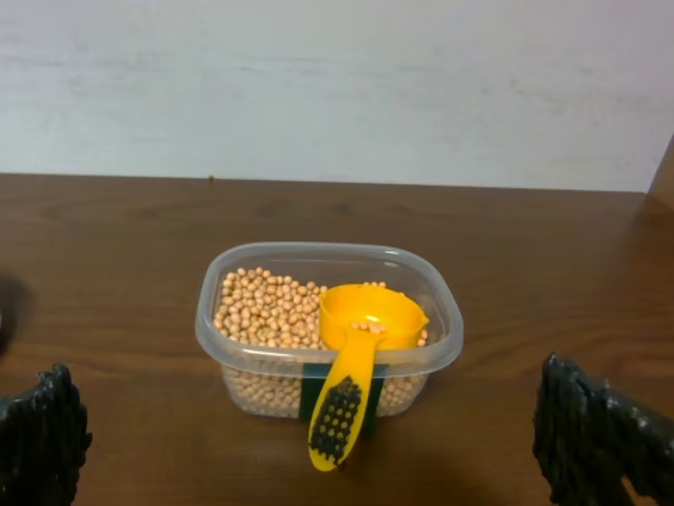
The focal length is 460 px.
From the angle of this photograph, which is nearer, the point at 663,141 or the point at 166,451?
the point at 166,451

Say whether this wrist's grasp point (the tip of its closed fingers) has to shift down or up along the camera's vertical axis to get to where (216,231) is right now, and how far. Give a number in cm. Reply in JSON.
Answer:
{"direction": "up", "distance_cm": 5.8}

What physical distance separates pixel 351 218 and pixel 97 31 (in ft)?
1.174

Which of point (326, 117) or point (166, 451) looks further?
point (326, 117)

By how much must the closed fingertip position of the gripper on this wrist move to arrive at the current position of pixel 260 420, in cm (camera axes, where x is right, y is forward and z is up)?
(-4.0, 19.0, -7.2)

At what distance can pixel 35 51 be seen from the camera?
1.596ft

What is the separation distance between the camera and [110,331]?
33.7 centimetres

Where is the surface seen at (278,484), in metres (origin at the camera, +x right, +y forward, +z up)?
(-0.033, 0.251, -0.129)

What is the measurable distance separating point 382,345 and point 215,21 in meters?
0.431

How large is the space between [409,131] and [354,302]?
0.366 meters

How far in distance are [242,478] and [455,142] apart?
51.3 centimetres

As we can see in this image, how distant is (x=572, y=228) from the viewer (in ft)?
1.917

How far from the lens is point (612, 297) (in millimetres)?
463

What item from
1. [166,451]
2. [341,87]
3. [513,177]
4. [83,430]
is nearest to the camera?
[83,430]

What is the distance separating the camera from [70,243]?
17.14 inches

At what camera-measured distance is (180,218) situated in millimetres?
497

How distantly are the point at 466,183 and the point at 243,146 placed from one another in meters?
0.317

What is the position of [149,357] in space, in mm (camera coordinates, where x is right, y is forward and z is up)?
(-136, 319, -76)

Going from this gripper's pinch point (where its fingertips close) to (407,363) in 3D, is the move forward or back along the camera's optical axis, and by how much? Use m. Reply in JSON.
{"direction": "forward", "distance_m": 0.153}

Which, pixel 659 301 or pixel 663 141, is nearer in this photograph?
pixel 659 301

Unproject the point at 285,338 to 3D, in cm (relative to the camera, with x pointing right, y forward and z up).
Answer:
(-3.2, 28.2, -5.3)

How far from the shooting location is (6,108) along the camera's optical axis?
51.2 cm

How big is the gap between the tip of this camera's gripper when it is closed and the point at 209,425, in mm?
209

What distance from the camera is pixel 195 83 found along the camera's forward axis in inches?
20.99

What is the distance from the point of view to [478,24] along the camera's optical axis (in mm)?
558

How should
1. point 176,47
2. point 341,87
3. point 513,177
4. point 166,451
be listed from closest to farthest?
point 166,451 → point 176,47 → point 341,87 → point 513,177

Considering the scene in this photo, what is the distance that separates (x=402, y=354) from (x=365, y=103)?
1.350 feet
